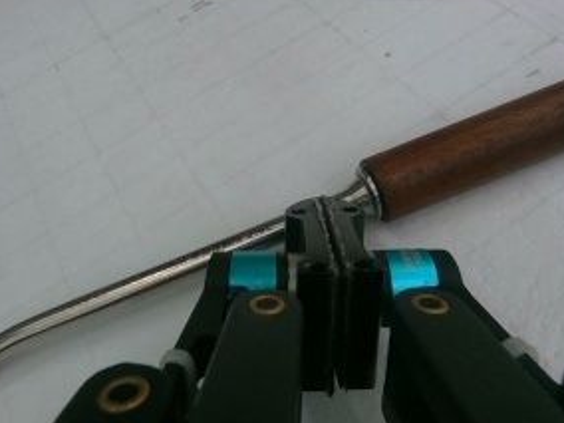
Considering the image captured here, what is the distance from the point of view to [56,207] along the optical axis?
0.14m

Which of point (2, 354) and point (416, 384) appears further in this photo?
point (2, 354)

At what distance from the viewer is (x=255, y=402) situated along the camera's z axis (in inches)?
1.87

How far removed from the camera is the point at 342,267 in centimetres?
7.3

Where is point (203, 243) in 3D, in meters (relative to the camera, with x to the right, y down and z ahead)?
(-0.022, 0.009, 0.120)

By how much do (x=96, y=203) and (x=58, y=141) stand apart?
3.5cm

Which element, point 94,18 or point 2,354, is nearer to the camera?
point 2,354

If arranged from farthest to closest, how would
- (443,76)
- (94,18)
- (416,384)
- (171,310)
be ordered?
1. (94,18)
2. (443,76)
3. (171,310)
4. (416,384)

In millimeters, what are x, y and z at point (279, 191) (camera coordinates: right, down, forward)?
(-1, -6, 125)

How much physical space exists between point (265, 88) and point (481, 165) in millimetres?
74

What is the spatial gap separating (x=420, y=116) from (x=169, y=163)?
0.258 ft

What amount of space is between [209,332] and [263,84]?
102 mm

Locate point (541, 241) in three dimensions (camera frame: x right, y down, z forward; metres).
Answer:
(0.063, 0.007, 0.105)

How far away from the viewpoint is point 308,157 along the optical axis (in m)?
0.13

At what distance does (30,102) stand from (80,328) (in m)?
0.10

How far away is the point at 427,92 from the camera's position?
135 millimetres

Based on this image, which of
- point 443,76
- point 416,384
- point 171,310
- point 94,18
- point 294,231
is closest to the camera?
point 416,384

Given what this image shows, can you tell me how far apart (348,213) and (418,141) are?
0.04 meters

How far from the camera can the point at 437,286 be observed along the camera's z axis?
7.3 centimetres

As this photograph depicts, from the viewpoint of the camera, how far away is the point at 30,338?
0.11 m

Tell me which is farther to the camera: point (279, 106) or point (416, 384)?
point (279, 106)

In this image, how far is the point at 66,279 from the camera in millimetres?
122

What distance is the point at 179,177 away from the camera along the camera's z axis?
13.4cm
